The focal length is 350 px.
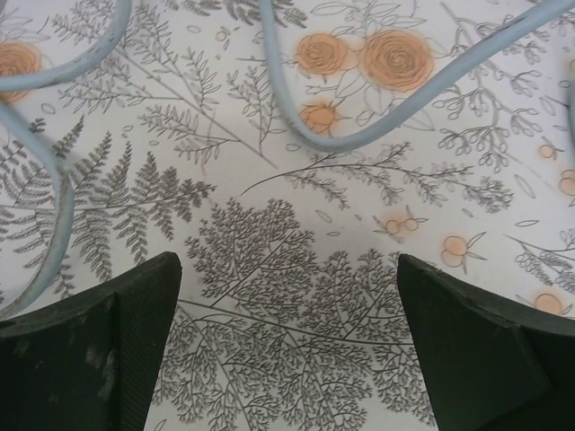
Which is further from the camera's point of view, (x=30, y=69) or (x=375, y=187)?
(x=30, y=69)

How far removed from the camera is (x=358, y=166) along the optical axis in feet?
0.582

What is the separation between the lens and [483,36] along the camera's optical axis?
0.636 ft

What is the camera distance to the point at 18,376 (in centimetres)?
6.2

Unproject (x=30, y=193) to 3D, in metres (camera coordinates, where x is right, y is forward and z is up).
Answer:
(-0.130, 0.178, 0.012)

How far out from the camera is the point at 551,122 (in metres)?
0.181

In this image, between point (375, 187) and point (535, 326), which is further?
point (375, 187)

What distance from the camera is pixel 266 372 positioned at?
15.6cm

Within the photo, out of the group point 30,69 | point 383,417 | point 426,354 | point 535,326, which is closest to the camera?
point 535,326

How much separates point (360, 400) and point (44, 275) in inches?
6.25

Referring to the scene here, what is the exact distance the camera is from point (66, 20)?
0.203 meters

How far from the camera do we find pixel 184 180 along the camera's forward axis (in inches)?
7.00

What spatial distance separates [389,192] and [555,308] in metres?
0.091

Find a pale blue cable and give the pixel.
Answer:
(359, 135)

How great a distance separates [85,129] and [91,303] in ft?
0.426

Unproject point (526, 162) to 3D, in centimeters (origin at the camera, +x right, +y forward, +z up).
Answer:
(12.2, 17.6, 2.7)

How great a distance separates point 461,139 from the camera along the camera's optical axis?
18.0 centimetres
